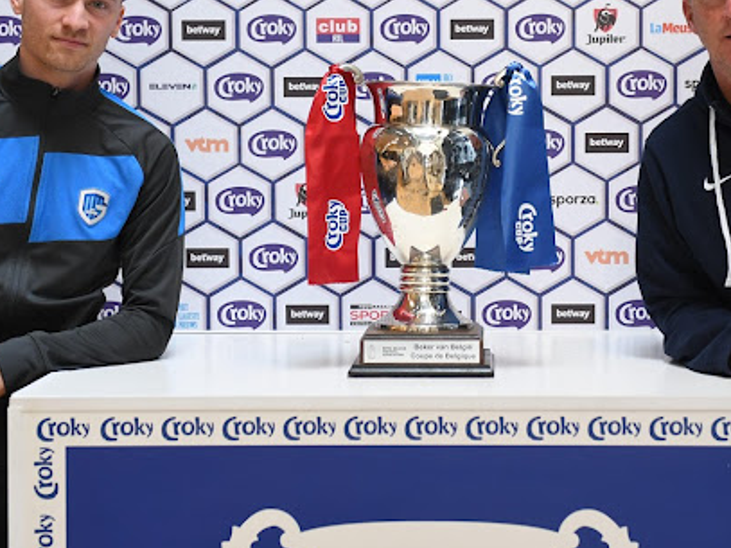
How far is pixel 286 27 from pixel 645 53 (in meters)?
0.79

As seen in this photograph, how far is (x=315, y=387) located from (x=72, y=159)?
0.65 m

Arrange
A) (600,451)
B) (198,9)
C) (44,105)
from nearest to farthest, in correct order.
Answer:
(600,451) < (44,105) < (198,9)

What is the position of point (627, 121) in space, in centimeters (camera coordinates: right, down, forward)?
(57, -33, 219)

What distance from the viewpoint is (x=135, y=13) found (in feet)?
7.40

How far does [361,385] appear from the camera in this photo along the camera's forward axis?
165 cm

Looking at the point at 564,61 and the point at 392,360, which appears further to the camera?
the point at 564,61

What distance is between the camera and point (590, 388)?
1589mm

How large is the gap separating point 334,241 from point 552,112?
69 centimetres

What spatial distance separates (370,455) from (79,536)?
0.46 meters

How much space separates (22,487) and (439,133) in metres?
0.86

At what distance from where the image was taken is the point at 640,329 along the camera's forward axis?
7.30 feet

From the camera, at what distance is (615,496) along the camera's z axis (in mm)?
1554

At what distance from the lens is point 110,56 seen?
89.0 inches

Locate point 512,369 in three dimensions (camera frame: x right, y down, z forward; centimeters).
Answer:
(25, 16, 176)

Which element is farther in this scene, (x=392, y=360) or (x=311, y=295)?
(x=311, y=295)

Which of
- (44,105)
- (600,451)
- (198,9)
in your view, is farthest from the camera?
(198,9)

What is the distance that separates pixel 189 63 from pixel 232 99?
0.40 feet

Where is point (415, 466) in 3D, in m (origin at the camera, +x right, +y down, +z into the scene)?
(0.08, 0.29, 1.58)

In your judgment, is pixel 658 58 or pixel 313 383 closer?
pixel 313 383

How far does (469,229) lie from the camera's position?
5.95 feet

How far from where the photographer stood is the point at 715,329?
1716mm

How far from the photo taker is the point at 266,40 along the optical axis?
2.24 metres
